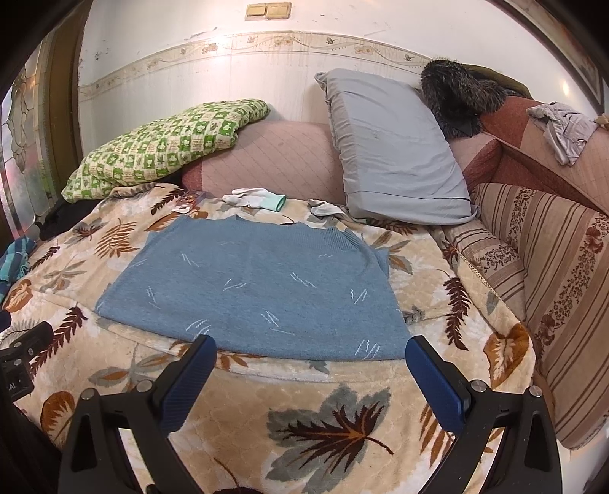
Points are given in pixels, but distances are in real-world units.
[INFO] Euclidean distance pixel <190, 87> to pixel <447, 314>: 44.0 in
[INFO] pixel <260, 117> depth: 26.3 in
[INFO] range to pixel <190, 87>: 25.2 in
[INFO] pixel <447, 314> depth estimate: 13.9 in
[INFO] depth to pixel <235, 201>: 22.5 in
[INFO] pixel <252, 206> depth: 22.4 in
